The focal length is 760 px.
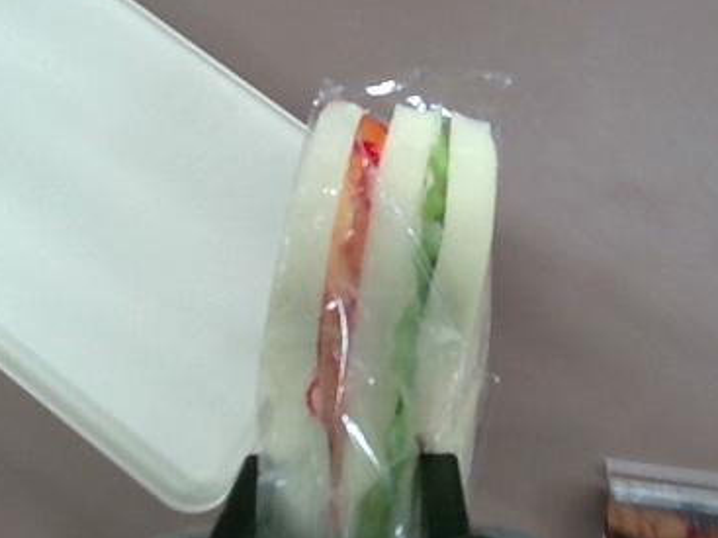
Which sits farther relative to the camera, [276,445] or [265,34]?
[265,34]

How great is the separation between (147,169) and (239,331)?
12.7 cm

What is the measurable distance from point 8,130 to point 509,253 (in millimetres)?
360

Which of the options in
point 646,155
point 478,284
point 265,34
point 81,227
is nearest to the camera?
point 478,284

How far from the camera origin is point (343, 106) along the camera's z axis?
0.180 meters

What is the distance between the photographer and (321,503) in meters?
0.139

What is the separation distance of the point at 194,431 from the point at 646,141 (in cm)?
35.2

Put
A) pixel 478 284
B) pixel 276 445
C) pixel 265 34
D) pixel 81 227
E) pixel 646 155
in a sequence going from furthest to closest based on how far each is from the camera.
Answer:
pixel 81 227 → pixel 265 34 → pixel 646 155 → pixel 478 284 → pixel 276 445

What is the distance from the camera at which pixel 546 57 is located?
45.5 cm

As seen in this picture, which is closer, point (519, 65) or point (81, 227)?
point (519, 65)

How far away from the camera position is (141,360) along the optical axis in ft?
1.742

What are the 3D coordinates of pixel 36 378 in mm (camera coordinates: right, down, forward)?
(-229, 77, 552)

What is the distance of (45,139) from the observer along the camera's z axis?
0.534 meters

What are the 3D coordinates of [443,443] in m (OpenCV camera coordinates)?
(0.017, 0.034, 0.151)

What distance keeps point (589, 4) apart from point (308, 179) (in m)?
0.350

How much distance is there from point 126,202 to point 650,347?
358 mm

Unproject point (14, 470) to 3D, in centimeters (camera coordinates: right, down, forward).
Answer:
(-24.8, 14.5, 56.6)

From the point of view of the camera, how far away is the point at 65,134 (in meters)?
0.530

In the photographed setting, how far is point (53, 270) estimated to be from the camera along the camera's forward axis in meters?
0.542

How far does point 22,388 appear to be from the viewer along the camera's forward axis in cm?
55.7

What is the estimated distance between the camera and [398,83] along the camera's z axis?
0.477 m

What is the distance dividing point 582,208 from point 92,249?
0.331 m

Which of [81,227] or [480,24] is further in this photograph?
[81,227]
